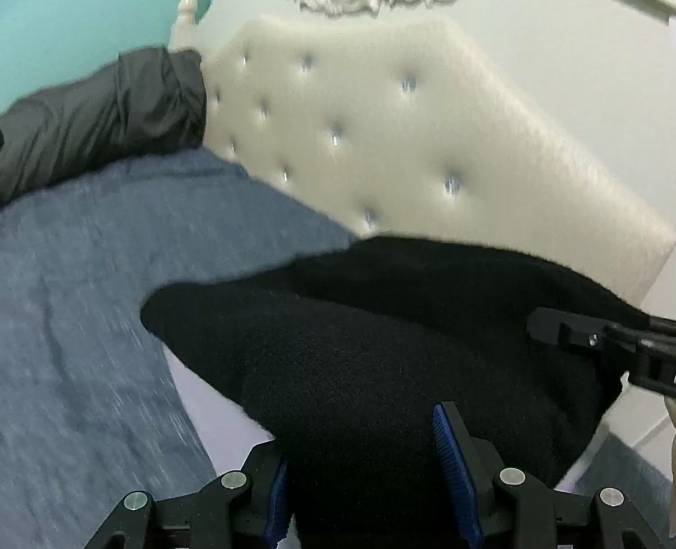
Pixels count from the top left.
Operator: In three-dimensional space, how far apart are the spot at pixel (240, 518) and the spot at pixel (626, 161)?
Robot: Roughly 15.4 in.
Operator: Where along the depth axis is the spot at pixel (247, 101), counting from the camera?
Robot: It's about 23.3 in away.
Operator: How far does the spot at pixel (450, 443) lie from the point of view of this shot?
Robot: Around 3.2 in.
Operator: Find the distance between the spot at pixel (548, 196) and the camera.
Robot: Its depth is about 11.8 in.
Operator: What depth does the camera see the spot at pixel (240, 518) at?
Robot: Depth: 2.4 in.
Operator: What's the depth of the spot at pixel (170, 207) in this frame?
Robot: Looks like 20.8 in.
